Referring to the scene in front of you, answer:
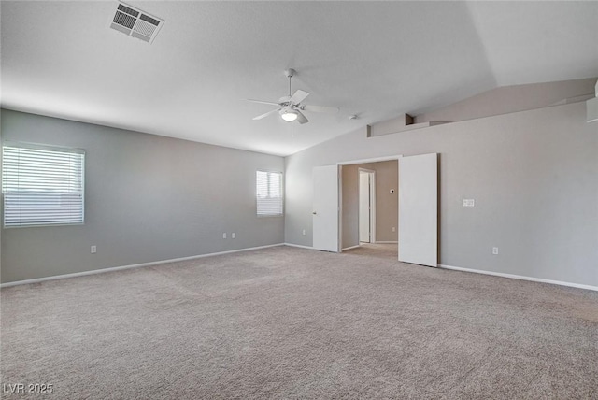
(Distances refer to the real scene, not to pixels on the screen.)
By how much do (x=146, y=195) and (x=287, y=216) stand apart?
3.69 meters

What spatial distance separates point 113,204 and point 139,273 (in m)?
1.33

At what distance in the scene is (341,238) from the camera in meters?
6.89

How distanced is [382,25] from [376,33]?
12 centimetres

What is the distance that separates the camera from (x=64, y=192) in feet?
15.0

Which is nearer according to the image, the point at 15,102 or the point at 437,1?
the point at 437,1

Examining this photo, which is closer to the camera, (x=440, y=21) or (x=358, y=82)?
(x=440, y=21)

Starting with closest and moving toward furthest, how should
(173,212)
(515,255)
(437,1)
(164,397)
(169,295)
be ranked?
(164,397)
(437,1)
(169,295)
(515,255)
(173,212)

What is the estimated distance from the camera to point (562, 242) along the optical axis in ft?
13.6

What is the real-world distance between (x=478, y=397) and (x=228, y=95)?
4.30 meters

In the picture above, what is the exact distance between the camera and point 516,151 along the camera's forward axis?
454 centimetres

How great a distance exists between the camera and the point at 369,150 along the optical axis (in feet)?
20.4

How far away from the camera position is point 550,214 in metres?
4.24

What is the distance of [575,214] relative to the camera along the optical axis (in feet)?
13.4

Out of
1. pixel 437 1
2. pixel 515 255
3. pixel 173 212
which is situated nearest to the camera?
pixel 437 1

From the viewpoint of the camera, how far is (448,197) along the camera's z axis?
519 cm

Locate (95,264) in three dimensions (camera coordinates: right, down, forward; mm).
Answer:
(-3512, 1106, 4852)

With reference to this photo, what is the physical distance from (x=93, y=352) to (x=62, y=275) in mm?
3086

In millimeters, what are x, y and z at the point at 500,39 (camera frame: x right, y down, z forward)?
(2438, -1940, 3398)

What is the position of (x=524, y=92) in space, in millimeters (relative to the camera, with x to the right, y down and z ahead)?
(3721, -1764, 4629)

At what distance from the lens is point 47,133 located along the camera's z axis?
14.5 ft

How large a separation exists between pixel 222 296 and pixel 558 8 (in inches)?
192
